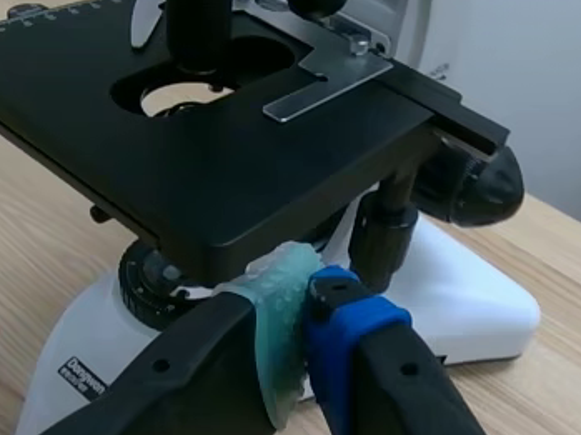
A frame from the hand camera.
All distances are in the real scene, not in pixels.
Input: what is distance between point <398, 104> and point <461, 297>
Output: 6.2 in
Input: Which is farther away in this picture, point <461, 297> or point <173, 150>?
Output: point <461, 297>
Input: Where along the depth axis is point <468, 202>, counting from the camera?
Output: 12.1 in
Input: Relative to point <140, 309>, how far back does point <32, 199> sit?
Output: 6.6 in
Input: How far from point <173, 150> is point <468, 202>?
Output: 6.2 in
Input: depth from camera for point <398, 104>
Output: 9.7 in
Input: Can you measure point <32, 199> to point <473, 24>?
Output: 42.5 in
